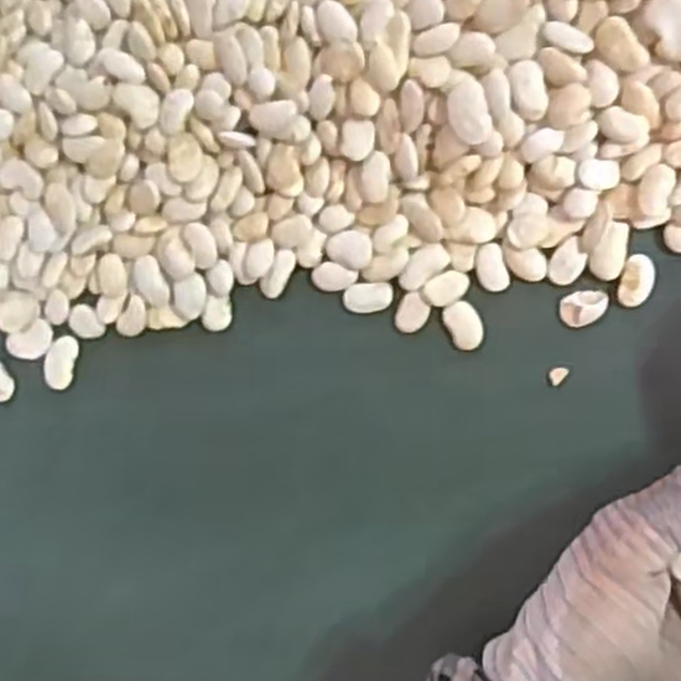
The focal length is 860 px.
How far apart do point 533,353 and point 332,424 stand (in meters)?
0.110

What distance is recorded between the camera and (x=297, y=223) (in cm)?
43.8

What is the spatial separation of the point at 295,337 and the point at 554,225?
0.144 metres

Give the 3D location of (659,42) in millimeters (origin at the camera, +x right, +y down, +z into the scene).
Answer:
(143, -134, 369)

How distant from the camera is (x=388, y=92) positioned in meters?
0.403

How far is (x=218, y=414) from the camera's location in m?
0.467

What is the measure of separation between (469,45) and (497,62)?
0.049 feet

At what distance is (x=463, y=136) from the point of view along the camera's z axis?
1.303ft

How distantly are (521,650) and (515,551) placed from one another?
7.1 cm

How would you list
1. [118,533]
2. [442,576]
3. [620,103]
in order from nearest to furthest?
1. [620,103]
2. [442,576]
3. [118,533]

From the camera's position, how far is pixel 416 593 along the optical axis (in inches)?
16.84

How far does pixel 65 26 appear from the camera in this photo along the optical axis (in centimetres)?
45.7

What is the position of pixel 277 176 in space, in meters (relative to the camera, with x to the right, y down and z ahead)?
(-0.031, -0.083, 0.432)

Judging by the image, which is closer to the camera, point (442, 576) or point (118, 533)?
point (442, 576)

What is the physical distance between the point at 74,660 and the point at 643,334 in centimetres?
35.3

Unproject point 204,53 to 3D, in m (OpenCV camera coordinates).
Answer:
(-0.067, -0.143, 0.429)

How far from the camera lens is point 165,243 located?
1.491 ft

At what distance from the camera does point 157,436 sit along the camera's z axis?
47.6cm

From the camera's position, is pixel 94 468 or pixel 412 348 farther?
pixel 94 468

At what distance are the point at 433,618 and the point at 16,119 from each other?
13.07 inches

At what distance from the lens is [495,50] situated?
1.269 feet

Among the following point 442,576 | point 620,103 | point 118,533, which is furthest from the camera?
point 118,533
